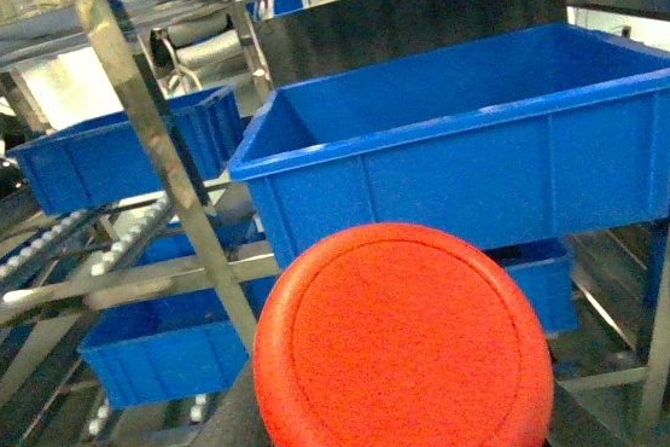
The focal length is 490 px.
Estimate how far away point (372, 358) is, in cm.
6.4
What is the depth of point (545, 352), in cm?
6.6
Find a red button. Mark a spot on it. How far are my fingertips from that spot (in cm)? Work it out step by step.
Where the fingertips would meet: at (374, 298), depth ≈ 10.0 cm
Red button: at (402, 354), depth ≈ 6.4 cm
Ahead = object depth - fingertip depth = 6.4 - 10.0 = -3.6 cm
Right of the fingertips ≈ 0.1 cm
Down from the fingertips ≈ -0.1 cm
Distance = √(ahead² + right² + down²) = √((-3.6)² + 0.1² + (-0.1)²) = 3.6 cm
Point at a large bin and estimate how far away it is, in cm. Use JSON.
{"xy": [536, 133], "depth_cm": 47.0}
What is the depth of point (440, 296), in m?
0.07
